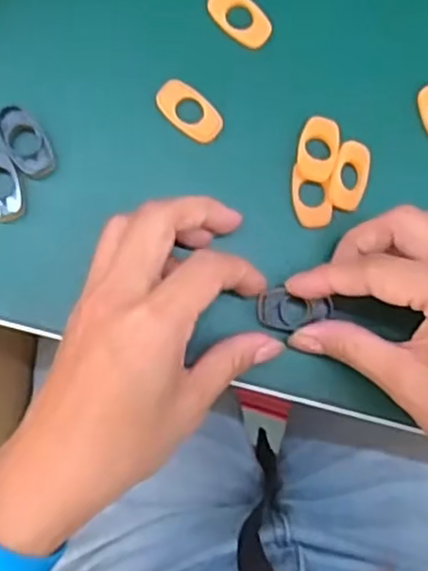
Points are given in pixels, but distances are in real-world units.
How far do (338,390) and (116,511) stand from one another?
0.20 metres

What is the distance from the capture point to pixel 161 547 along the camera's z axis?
0.45 meters

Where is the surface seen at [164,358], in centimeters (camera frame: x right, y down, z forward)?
(-1.8, 2.7, 26.3)

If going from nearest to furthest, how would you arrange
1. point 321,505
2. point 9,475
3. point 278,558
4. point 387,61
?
point 9,475 → point 387,61 → point 278,558 → point 321,505

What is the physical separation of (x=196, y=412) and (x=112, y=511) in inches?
8.07

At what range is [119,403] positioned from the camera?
0.860ft

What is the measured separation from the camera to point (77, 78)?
0.33 meters

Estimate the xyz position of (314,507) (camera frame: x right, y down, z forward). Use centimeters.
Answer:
(7.0, 15.5, 48.9)

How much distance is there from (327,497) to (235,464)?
7.0 cm

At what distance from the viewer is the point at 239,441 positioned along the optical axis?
526 mm

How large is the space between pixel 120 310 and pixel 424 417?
12.9 centimetres

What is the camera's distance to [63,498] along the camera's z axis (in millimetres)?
265

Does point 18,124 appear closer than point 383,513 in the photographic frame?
Yes

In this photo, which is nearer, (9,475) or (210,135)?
(9,475)

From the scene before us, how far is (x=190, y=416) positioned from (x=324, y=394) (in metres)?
0.08

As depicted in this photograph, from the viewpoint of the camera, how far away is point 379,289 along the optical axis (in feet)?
0.92

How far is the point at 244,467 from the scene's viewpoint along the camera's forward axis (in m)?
0.52

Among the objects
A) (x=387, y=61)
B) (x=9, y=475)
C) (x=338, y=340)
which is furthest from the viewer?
(x=387, y=61)

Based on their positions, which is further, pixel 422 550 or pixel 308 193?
pixel 422 550

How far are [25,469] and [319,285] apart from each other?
0.461 feet

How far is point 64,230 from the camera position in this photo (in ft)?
1.09

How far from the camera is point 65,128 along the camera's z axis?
33.3 centimetres

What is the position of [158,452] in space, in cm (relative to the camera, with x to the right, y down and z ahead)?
(-2.2, 6.6, 27.6)
